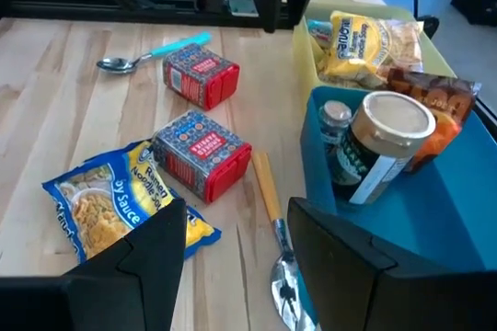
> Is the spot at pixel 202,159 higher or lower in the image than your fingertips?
higher
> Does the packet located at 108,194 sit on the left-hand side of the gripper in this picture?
yes
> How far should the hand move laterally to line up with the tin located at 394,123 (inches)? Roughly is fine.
right: 5
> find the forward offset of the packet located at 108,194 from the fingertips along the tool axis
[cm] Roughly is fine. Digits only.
15
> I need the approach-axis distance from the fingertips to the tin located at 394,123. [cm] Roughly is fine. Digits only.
14
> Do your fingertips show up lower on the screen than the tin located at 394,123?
yes
